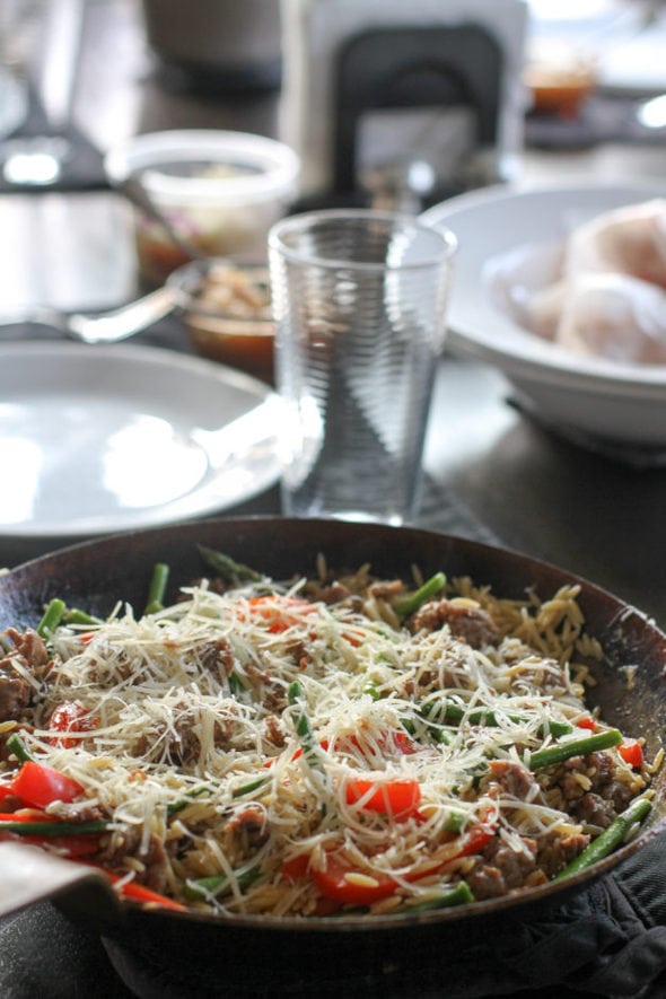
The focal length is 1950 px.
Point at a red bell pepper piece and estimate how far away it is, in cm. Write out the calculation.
Location: (382, 881)
Opposite edges: (321, 892), (492, 835)
Size in pixels = sqrt((492 - 321)**2 + (892 - 835)**2) = 180 px
Real size ~ 5.6 cm
Depth = focal length * real size / size in pixels = 1950 * 5.6 / 180 = 60.7 cm
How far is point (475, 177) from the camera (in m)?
1.256
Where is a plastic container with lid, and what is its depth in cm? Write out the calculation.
Location: (207, 192)
Opposite edges: (112, 183), (297, 183)
Size in pixels = 297 - 112 = 185 px
Real size ~ 10.7 cm
Depth = focal length * real size / size in pixels = 1950 * 10.7 / 185 = 112.8 cm
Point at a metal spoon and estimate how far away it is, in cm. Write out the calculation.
Location: (155, 213)
Opposite edges: (121, 178), (199, 259)
Size in pixels = sqrt((199 - 121)**2 + (259 - 178)**2) = 112 px
Real size ~ 6.2 cm
Depth = focal length * real size / size in pixels = 1950 * 6.2 / 112 = 107.9 cm
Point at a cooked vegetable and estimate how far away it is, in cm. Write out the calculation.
Location: (610, 838)
Opposite edges: (558, 878), (649, 800)
Size in pixels = sqrt((649 - 558)**2 + (878 - 800)**2) = 120 px
Real size ~ 3.9 cm
Depth = focal length * real size / size in pixels = 1950 * 3.9 / 120 = 63.4 cm
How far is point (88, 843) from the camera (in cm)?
61.8
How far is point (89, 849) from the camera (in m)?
0.617
